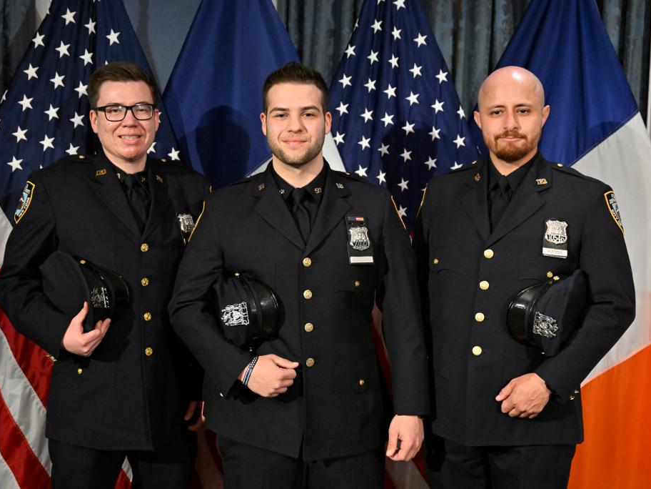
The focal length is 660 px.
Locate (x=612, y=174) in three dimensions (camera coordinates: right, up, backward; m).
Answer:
(1.34, 0.32, -3.09)

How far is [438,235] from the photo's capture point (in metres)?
2.36

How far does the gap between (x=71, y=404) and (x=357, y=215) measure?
1169 millimetres

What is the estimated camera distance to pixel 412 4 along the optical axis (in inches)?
123

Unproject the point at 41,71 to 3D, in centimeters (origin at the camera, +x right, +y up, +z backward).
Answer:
(-127, 77, -293)

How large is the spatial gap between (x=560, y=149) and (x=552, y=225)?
111 cm

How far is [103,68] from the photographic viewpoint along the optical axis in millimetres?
2424

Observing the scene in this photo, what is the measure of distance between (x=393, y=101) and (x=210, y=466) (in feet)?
6.35

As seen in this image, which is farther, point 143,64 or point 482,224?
point 143,64

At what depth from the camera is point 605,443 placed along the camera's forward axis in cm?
309

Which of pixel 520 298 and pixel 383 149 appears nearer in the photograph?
pixel 520 298

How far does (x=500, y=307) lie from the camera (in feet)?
7.15

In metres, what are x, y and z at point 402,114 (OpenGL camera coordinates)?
(0.37, 0.62, -3.15)

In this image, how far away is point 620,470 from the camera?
121 inches

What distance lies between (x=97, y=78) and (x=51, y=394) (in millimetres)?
1149

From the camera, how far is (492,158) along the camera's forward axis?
7.82ft

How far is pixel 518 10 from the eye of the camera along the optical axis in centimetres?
344

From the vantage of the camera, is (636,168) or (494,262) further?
(636,168)

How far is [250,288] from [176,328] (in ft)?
0.94

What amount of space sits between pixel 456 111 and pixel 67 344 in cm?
202

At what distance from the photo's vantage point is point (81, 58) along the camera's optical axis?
298 cm
